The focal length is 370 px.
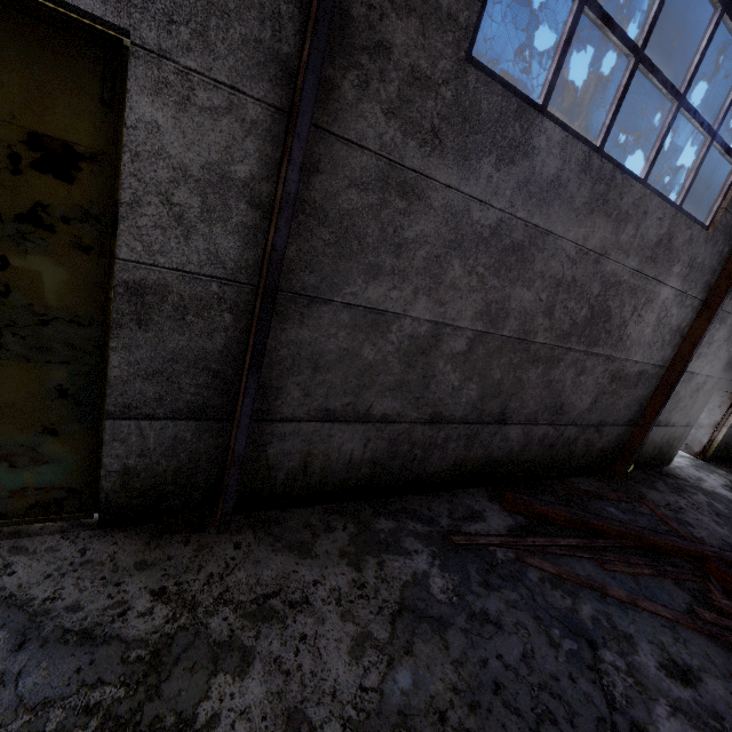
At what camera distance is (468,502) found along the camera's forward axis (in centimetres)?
546

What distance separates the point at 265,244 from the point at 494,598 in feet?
13.9

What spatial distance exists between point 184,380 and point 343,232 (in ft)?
6.33

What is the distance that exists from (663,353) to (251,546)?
7800 mm

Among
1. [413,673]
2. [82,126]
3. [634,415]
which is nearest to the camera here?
[82,126]

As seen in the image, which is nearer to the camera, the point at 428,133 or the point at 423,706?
the point at 423,706

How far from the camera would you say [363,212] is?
333 cm

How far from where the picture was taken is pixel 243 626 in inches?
116

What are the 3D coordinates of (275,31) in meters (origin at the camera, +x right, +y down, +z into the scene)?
(-0.63, -2.34, 2.55)

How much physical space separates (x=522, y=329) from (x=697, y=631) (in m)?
4.05

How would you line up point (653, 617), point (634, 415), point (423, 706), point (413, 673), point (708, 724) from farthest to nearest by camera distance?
point (634, 415), point (653, 617), point (708, 724), point (413, 673), point (423, 706)

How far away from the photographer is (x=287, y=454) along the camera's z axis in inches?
158

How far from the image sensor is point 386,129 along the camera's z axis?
3137 mm

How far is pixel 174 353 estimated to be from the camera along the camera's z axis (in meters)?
3.09

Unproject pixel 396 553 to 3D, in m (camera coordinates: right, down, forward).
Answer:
(0.34, 2.11, 4.14)

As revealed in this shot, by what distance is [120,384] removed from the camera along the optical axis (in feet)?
9.86

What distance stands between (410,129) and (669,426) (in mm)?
9067

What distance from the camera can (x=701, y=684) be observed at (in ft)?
11.9

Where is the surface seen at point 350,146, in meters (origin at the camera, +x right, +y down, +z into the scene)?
(-0.13, -1.84, 3.07)

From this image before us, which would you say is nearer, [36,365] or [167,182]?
[167,182]

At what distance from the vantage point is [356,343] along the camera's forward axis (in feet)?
12.6

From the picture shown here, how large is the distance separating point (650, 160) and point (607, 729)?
6.22 metres
